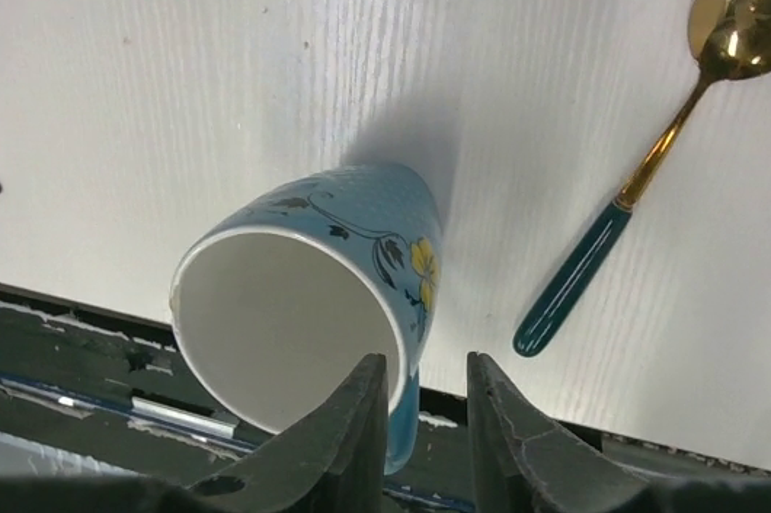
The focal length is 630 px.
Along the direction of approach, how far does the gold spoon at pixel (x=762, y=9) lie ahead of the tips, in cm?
approximately 11.4 centimetres
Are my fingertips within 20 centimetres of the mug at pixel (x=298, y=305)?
yes
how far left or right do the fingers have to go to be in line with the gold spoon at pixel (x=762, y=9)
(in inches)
4.2 inches to the right
